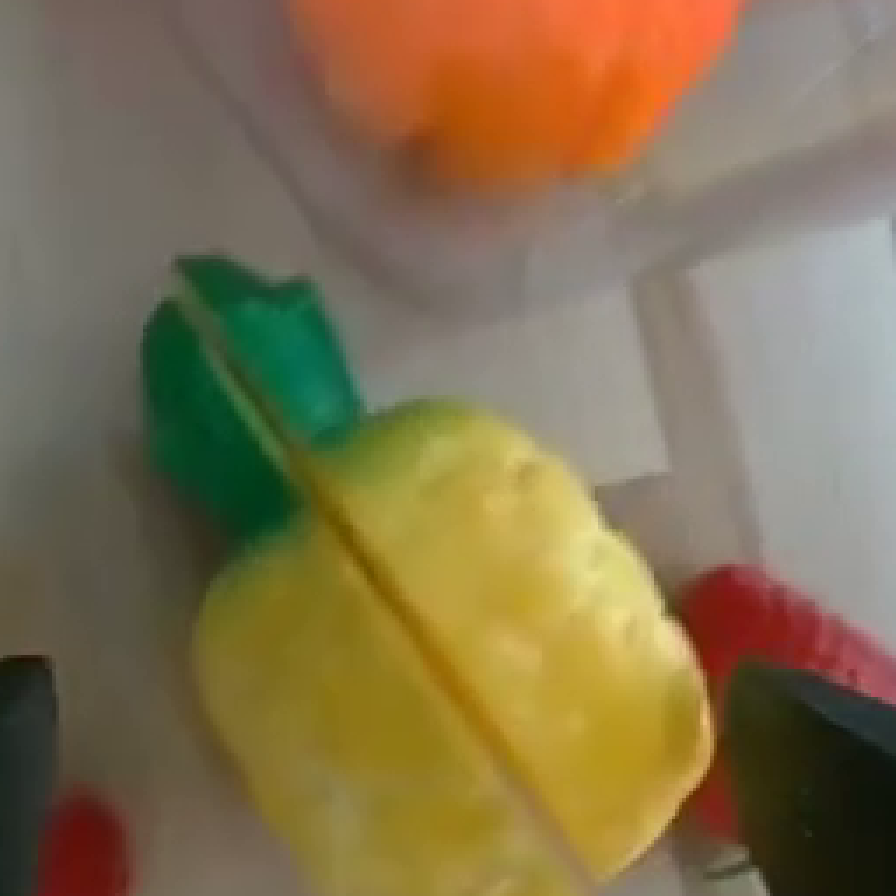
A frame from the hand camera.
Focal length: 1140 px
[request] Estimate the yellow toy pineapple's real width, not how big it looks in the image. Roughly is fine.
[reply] 5cm
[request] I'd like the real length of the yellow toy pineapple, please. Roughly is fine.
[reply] 7cm
